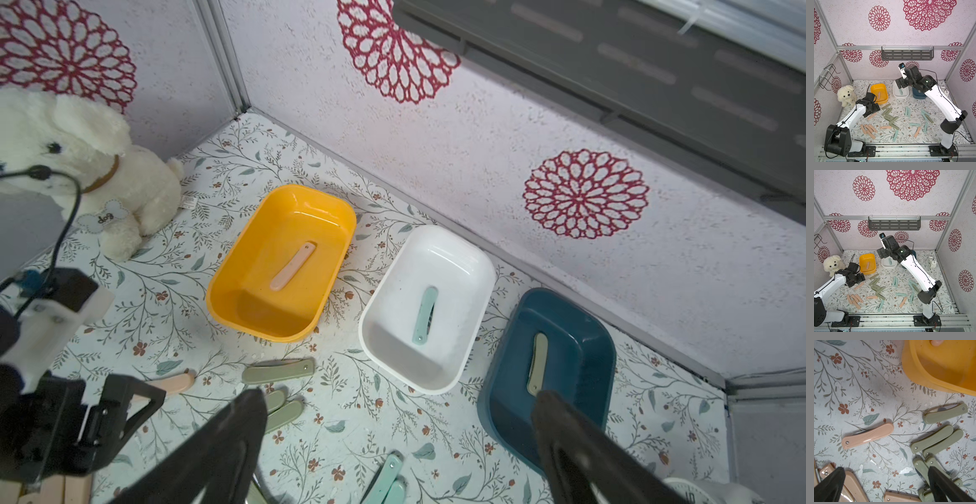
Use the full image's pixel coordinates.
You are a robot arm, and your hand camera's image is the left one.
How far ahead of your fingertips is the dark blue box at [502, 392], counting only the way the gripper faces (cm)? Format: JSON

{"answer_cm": 25.0}

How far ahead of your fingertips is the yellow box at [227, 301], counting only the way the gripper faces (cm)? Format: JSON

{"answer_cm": 29.2}

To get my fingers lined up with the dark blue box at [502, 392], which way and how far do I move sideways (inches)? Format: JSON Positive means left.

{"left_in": -6.5}

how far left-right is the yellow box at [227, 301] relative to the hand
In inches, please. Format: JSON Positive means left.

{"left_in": 10.7}

